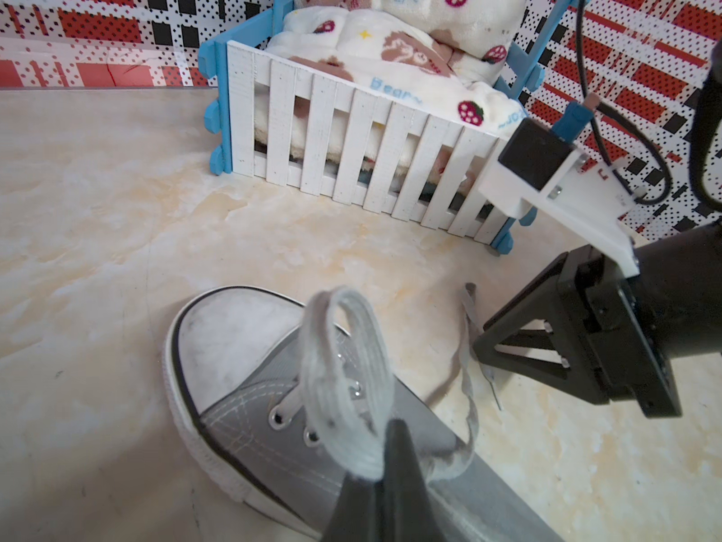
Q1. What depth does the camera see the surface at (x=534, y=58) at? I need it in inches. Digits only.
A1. 12.5

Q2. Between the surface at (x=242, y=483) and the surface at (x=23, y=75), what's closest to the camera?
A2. surface at (x=242, y=483)

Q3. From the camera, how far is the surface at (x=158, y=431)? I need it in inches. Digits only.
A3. 6.1

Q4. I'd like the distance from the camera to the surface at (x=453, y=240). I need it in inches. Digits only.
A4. 12.3

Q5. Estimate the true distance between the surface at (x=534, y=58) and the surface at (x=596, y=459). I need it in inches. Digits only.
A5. 14.1

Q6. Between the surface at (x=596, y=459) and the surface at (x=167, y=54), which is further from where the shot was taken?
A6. surface at (x=167, y=54)

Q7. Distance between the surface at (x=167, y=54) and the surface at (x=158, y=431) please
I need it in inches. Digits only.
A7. 16.8

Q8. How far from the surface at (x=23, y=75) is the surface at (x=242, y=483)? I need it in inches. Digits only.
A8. 17.5

